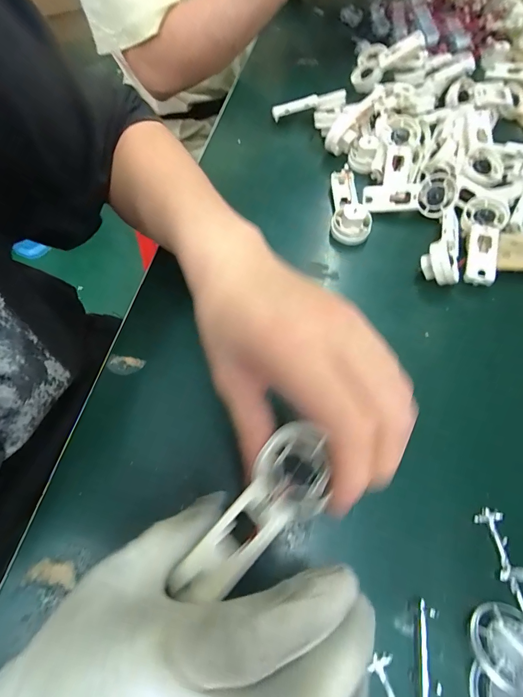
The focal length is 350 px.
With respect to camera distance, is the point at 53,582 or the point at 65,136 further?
the point at 65,136

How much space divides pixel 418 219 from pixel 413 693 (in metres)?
0.381

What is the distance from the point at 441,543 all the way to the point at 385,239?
0.277m

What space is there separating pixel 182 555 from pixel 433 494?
0.182 metres

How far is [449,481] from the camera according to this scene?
0.839ft

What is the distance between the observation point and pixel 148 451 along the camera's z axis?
0.910 feet

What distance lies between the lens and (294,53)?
59.5 cm

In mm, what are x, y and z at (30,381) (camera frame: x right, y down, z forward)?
(-181, 26, 277)

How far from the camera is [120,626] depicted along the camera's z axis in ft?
0.434

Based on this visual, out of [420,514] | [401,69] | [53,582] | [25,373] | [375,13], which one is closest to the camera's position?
[53,582]

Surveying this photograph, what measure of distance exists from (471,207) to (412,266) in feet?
0.261

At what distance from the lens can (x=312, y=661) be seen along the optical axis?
0.394 feet

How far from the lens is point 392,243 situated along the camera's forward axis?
36.7cm

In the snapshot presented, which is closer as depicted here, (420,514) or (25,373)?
(420,514)

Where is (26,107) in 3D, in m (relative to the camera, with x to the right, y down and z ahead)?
(-0.151, -0.155, 0.227)

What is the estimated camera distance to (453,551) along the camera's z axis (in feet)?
0.768

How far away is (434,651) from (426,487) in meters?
0.092

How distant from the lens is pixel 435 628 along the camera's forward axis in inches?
8.34

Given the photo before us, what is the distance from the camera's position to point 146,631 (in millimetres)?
127

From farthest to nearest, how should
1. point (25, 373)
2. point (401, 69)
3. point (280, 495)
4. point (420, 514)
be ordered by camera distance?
point (401, 69) > point (25, 373) > point (420, 514) > point (280, 495)

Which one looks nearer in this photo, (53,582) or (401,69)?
(53,582)

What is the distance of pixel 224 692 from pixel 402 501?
0.576ft

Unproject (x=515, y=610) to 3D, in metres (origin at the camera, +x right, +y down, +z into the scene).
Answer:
(0.148, 0.152, 0.206)
